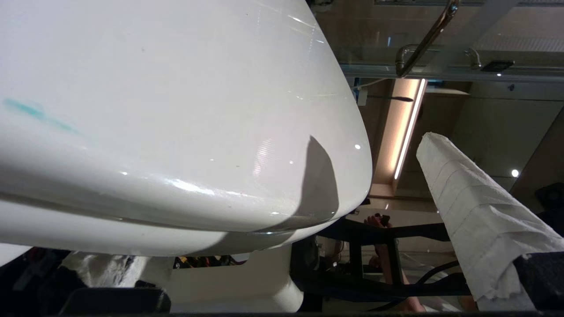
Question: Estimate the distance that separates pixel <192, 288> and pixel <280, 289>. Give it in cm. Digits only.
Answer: 11.9

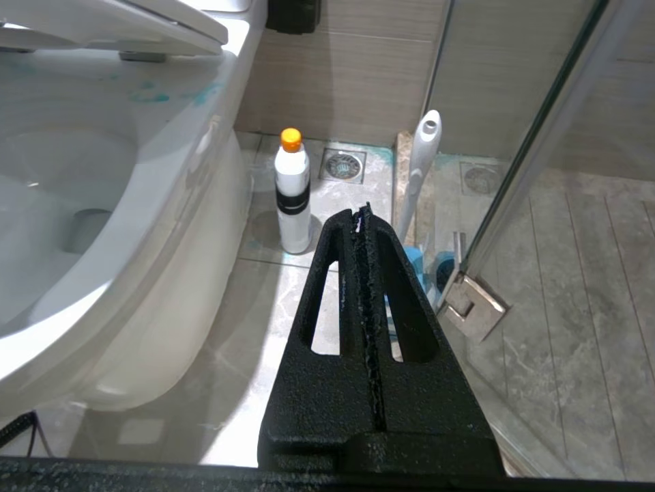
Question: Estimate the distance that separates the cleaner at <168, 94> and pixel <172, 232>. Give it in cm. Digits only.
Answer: 17.4

